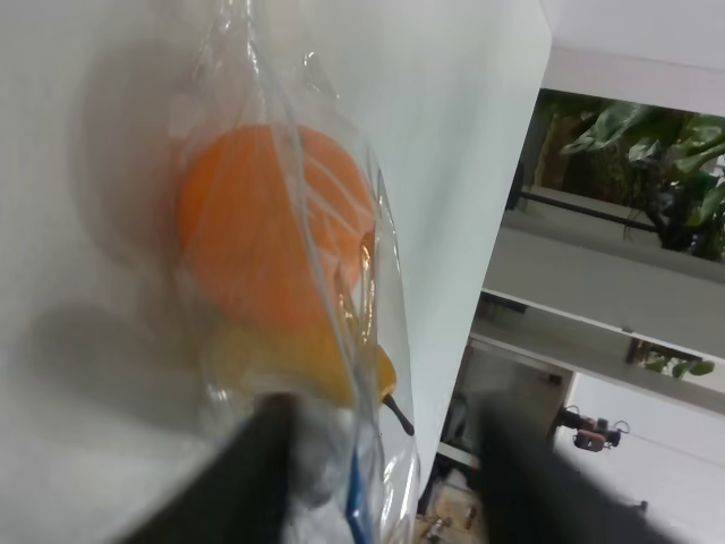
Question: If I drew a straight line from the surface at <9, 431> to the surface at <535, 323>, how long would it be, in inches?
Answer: 172.3

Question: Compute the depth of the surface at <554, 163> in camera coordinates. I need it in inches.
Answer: 172.7

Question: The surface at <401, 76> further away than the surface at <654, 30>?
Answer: no

